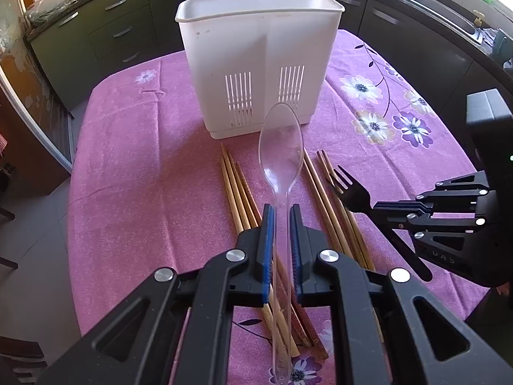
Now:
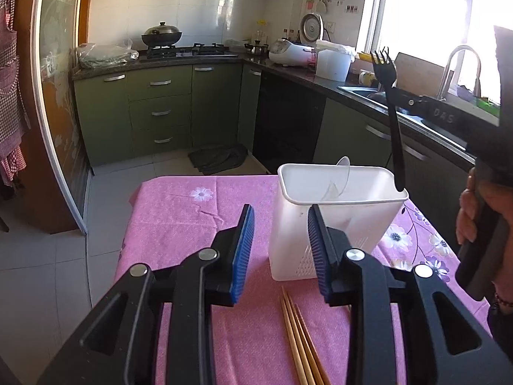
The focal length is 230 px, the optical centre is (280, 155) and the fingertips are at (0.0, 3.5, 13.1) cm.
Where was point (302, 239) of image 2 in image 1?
[214, 72]
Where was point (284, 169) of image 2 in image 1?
[190, 3]
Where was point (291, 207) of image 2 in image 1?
[186, 29]
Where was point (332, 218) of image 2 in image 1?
[238, 35]
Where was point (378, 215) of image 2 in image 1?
[304, 32]
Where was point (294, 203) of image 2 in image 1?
[186, 22]
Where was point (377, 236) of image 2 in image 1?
[315, 66]
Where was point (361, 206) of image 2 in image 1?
[272, 15]
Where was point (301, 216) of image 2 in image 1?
[199, 37]
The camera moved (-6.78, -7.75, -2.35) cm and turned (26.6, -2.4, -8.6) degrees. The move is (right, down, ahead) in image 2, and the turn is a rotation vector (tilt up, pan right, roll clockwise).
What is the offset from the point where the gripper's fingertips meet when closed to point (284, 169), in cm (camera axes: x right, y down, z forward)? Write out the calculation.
Match in image 1: (190, 3)
Lens distortion: too large to triangulate
Depth by eye ≈ 24.6 cm
Right of the camera = (x - centre x) · depth / focal length = (284 - 280) · 24.6 / 230 = 0.4 cm
Down from the camera = (y - centre y) · depth / focal length = (169 - 155) · 24.6 / 230 = 1.5 cm
From the fingertips = (right, down, depth) - fingertips = (0.4, 1.5, 24.6) - (0.0, 3.5, 13.1) = (0.4, -2.0, 11.5) cm
Between the fingers? no
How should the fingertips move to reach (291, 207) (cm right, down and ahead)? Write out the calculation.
Match in image 1: (186, 29)
Lens distortion: too large to triangulate
Depth by eye ≈ 20.2 cm
Right of the camera = (x - centre x) · depth / focal length = (291 - 280) · 20.2 / 230 = 1.0 cm
Down from the camera = (y - centre y) · depth / focal length = (207 - 155) · 20.2 / 230 = 4.6 cm
From the fingertips = (right, down, depth) - fingertips = (1.0, 4.6, 20.2) - (0.0, 3.5, 13.1) = (1.0, 1.1, 7.1) cm
Between the fingers? no
